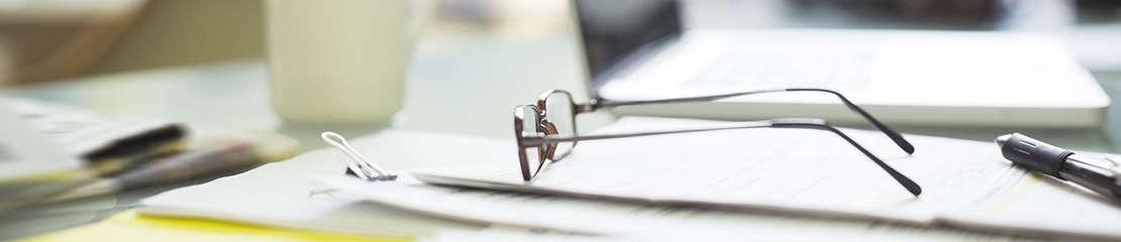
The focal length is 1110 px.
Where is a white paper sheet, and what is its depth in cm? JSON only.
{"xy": [759, 171], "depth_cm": 39.7}
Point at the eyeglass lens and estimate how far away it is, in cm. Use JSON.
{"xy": [535, 150], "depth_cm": 40.7}
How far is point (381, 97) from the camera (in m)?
0.577
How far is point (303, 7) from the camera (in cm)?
54.8
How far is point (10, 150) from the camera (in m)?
0.418
